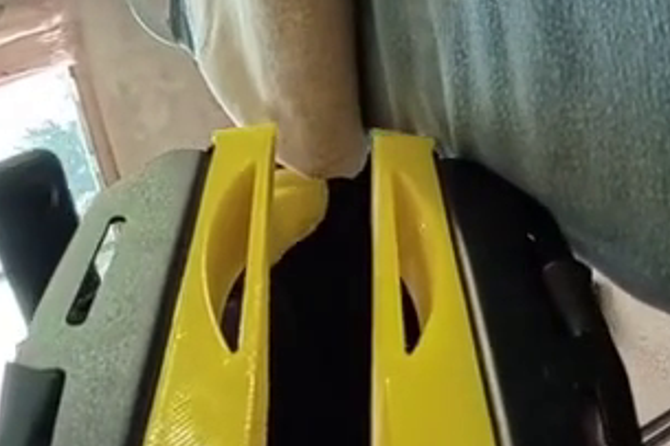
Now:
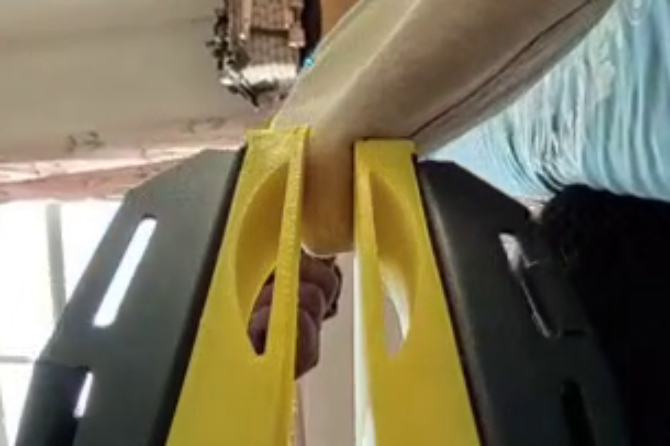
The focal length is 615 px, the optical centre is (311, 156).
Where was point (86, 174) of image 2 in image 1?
out of view
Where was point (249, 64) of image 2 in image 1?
out of view
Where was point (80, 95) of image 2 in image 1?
out of view
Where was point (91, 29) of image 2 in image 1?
out of view
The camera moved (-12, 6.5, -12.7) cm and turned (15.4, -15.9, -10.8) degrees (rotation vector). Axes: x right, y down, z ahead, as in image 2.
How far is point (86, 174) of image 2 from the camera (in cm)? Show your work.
Match in image 1: out of view, so can't triangulate
Depth ≈ 328.1 cm
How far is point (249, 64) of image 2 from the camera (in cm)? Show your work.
Match in image 1: out of view, so can't triangulate
Depth ≈ 246.1 cm
